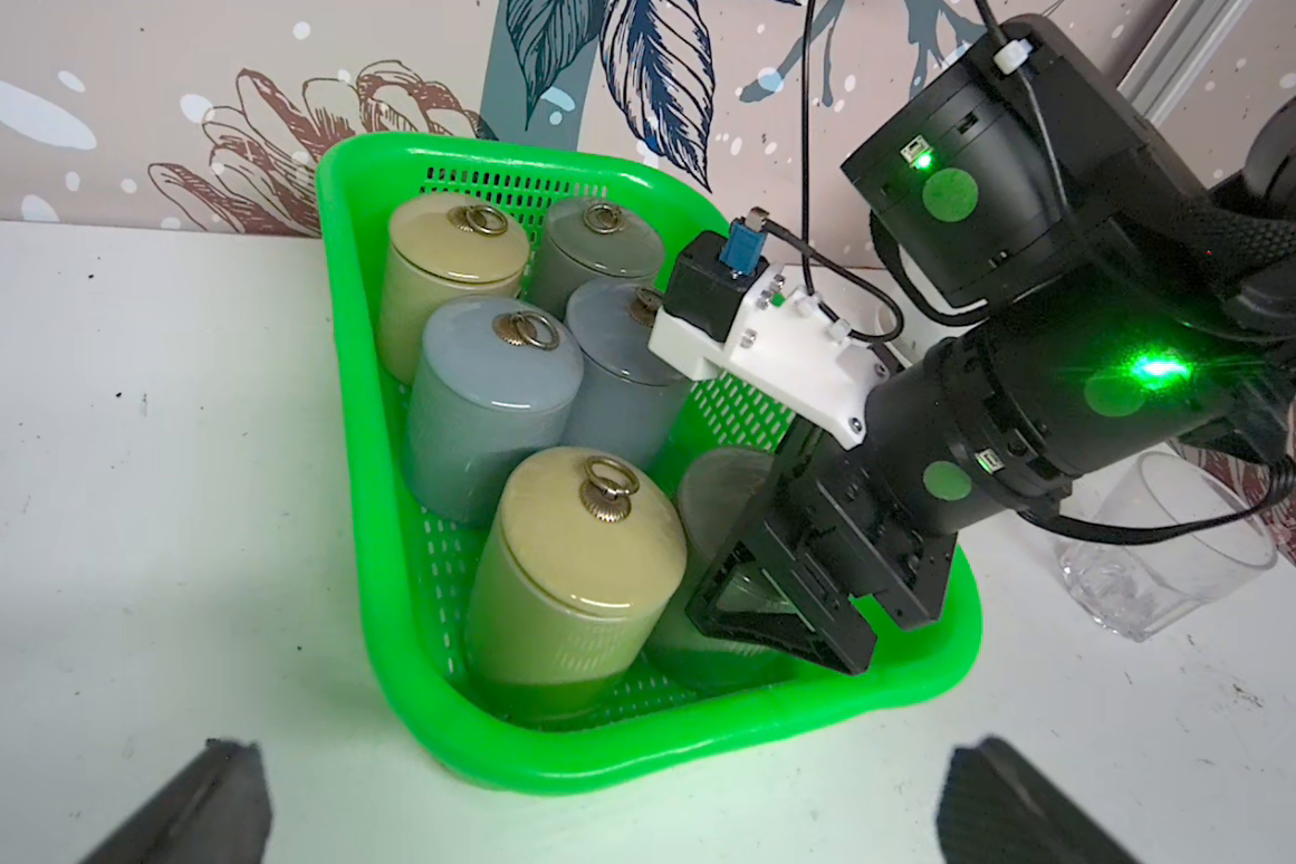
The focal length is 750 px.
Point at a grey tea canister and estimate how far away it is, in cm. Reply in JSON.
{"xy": [499, 373], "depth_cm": 34.9}
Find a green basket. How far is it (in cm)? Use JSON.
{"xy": [655, 722], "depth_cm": 24.2}
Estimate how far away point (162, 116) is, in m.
0.491
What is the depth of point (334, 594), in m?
0.345
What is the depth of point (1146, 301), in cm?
20.6
